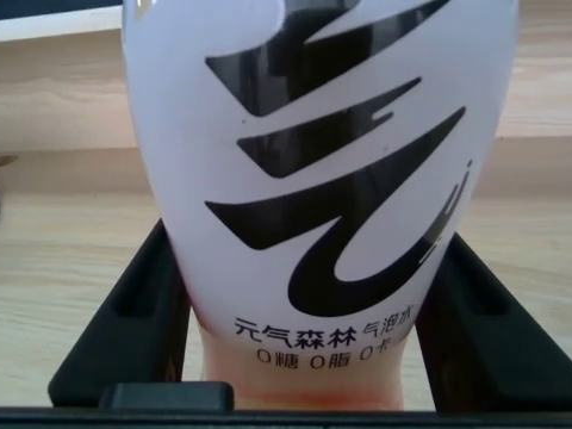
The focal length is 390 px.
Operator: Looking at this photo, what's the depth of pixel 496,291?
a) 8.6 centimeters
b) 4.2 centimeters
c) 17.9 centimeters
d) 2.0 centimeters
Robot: a
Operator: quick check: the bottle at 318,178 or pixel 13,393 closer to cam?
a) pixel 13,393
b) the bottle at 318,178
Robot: b
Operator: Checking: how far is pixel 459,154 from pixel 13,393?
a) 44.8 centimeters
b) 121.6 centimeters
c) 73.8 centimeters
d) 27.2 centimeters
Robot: d
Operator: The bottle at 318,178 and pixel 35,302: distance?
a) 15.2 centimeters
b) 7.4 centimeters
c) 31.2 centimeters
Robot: c
